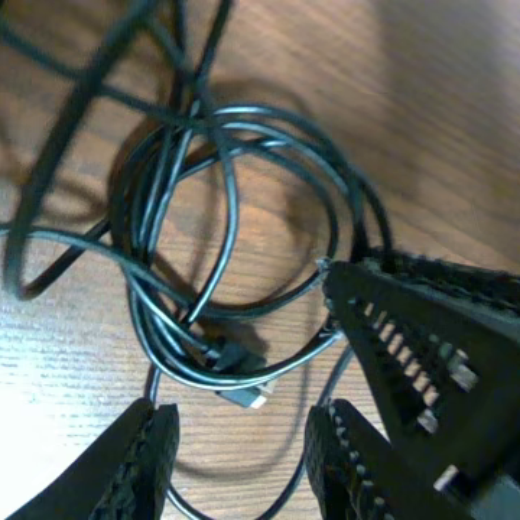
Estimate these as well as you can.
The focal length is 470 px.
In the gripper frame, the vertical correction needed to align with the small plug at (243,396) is 8.1 cm down.
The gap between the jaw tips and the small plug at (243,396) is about 12.7 cm.
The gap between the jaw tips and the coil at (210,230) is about 11.8 cm.
